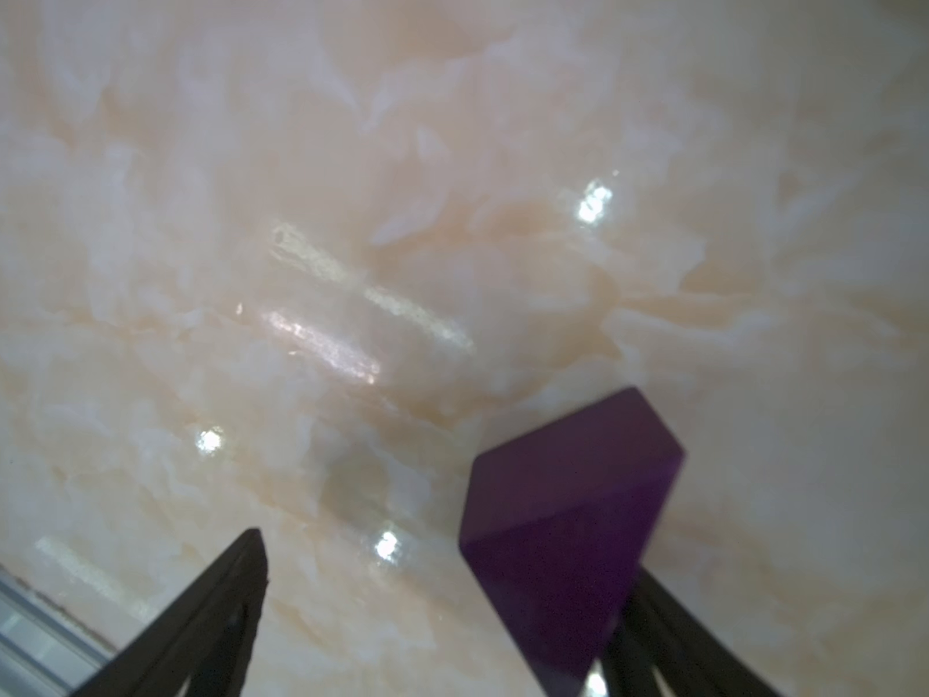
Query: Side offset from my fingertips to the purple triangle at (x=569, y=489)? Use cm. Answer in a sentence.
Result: Taken left-right from the claw, the purple triangle at (x=569, y=489) is located 2.6 centimetres to the right.
